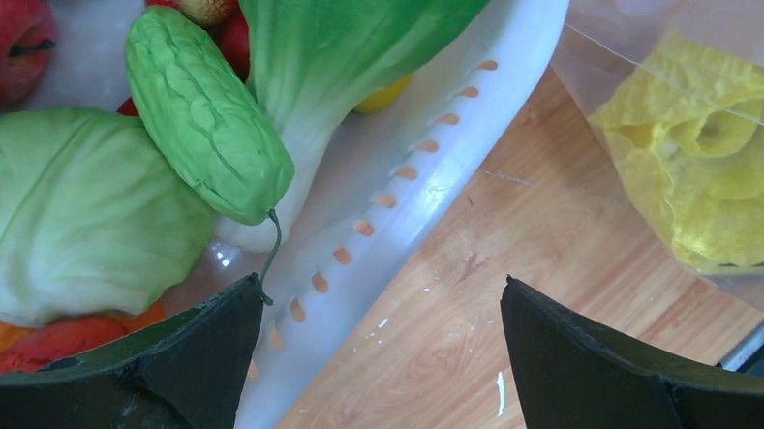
Where's the bok choy located at (x=336, y=58) relative to the claw, left or right?
left
Should the end effector go left or right so it's aligned with the bumpy green gourd located at (x=205, y=111)?
left
Which way is the green cabbage located at (x=65, y=223), left or right of the gripper jaws?
left
From the fingertips, how far forward (along the gripper axis) is the bok choy located at (x=336, y=58) (centimetres)? Leave out the unit.
7.5
Work out how far left or right the red apple located at (x=2, y=48) is from the claw. Give it in centimetres. Leave out the unit. Use signs: + is left.
17.9
